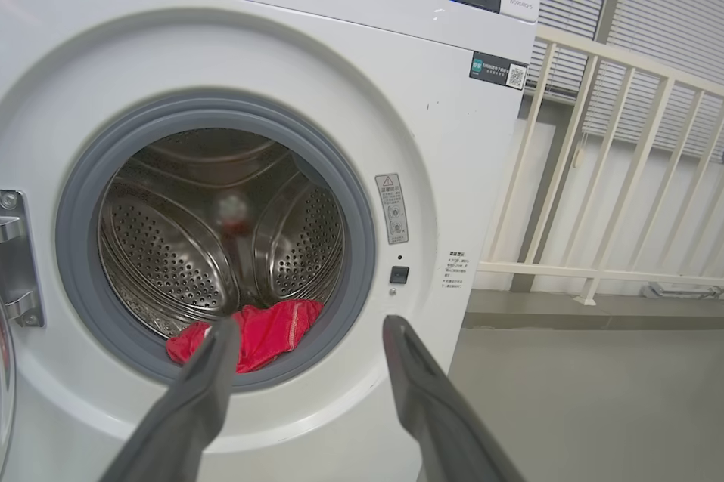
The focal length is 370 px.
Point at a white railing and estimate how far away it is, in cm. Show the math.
Location: (703, 248)
Edge pixels: (640, 281), (692, 75)
Size in the image = √((692 − 640)² + (281 − 75)²) = 212 px
True size ≈ 79.8 cm
Distance = focal length × true size / size in the image = 370 × 79.8 / 212 = 139.3 cm
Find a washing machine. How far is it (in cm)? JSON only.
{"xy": [186, 159], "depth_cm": 64.4}
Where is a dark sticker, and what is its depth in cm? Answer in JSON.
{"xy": [498, 70], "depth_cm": 36.4}
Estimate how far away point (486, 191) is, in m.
0.404
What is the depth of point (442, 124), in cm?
36.9
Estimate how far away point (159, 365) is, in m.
0.409
